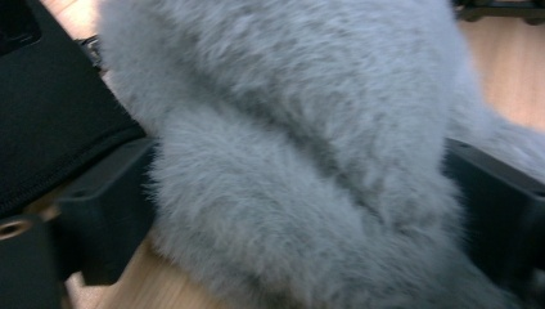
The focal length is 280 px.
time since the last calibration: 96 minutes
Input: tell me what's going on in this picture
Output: a fluffy grey object, maybe a plush toy, fills most of the view between two black gripper fingers. there's a black item off to the left, and a light wooden surface shows underneath.
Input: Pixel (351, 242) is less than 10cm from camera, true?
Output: Yep.
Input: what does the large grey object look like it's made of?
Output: it looks like it's made of soft, fluffy fake fur.
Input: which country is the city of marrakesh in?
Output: marrakesh is in morocco.
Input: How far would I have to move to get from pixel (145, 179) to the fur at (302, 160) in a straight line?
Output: 4.4cm.
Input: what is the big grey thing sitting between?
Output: the black gripper fingers
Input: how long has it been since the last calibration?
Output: it's been 96 minutes since the last calibration.
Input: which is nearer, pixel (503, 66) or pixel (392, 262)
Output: Pixel (392, 262).
